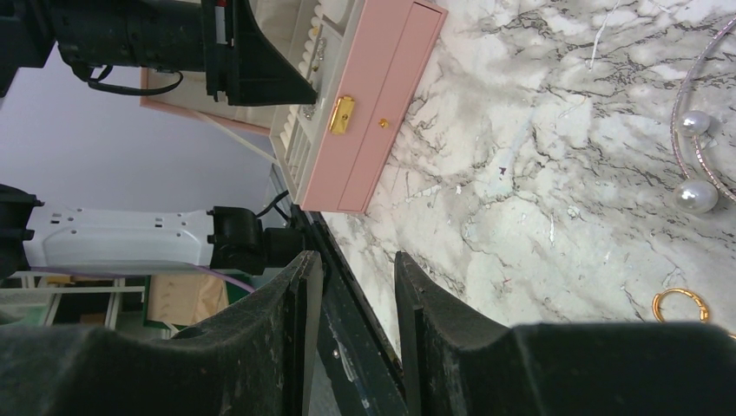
the pearl near (696, 192) L/R of the fingertips:
right
the pearl near (696, 192) along-axis offset from the fingertips:
2.7 centimeters
